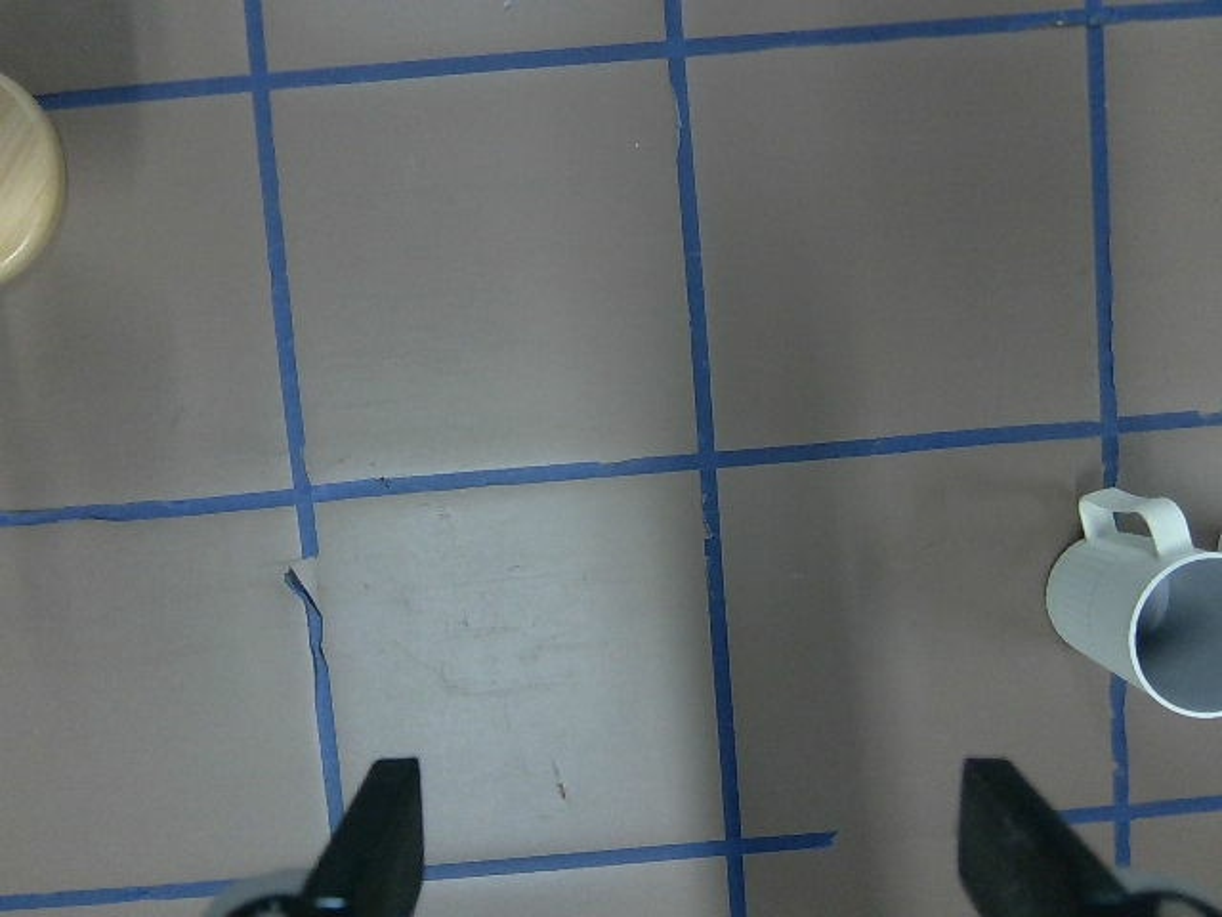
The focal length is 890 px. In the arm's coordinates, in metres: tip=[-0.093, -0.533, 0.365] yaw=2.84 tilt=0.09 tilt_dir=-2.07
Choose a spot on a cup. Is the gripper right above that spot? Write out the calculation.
Cup: at (1135, 600)
Going straight down, the gripper lands at: (632, 542)
Error right in the picture: about 0.251 m
Error up in the picture: about -0.026 m
Picture right, in the arm's axes = (cos(yaw), sin(yaw)) = (cos(2.84), sin(2.84)) = (-0.955, 0.297)
Picture up, in the arm's axes = (-sin(yaw), cos(yaw)) = (-0.297, -0.955)
Move = error right * picture right + error up * picture up = 0.251 * (-0.955, 0.297) + (-0.026) * (-0.297, -0.955) = (-0.232, 0.099) m
Goal = tip + move = (-0.093, -0.533) + (-0.232, 0.099) = (-0.325, -0.434) m
Distance to move = sqrt((-0.232)^2 + 0.099^2) = 0.252 m
Lined up (within 0.02 m)? 0.252 >= 0.02, so no
